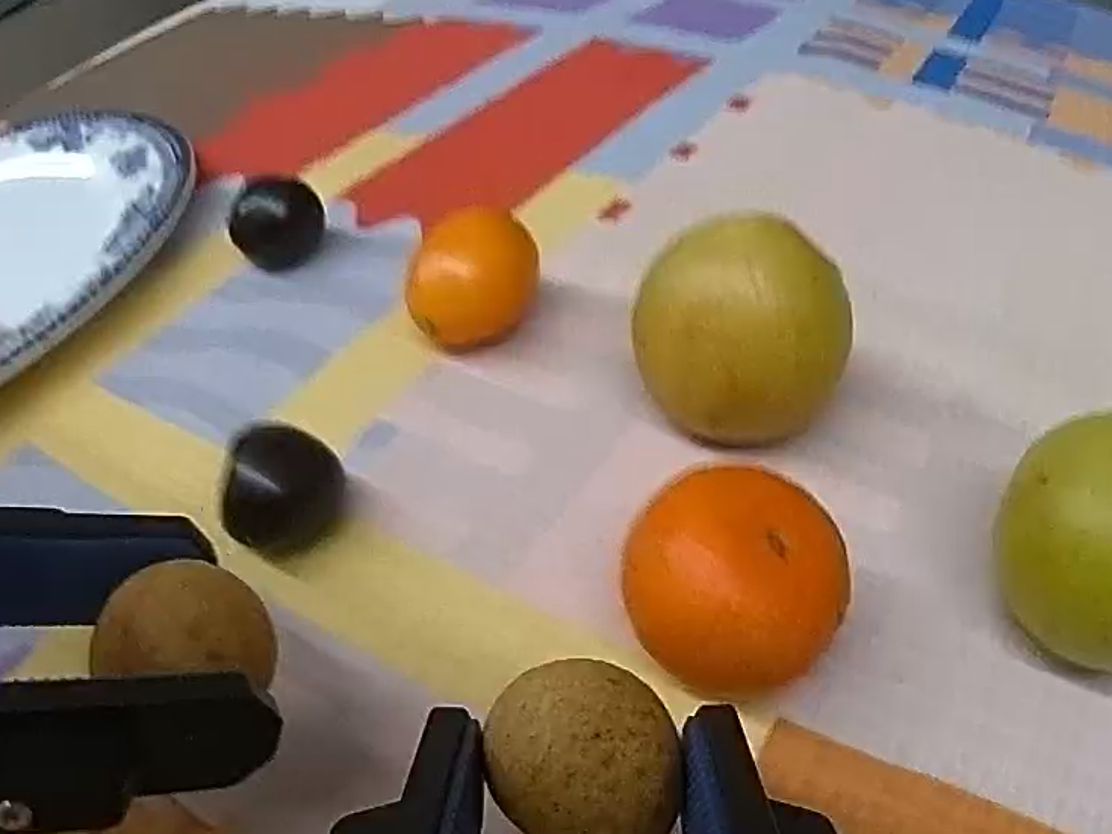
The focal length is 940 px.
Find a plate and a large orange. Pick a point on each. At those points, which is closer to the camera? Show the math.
Plate: pixel (56, 209), depth ≈ 30.4 cm
Large orange: pixel (737, 572), depth ≈ 14.7 cm
Depths: 14.7 < 30.4
Answer: large orange
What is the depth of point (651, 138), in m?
0.319
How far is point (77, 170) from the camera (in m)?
0.320
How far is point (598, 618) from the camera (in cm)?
18.0
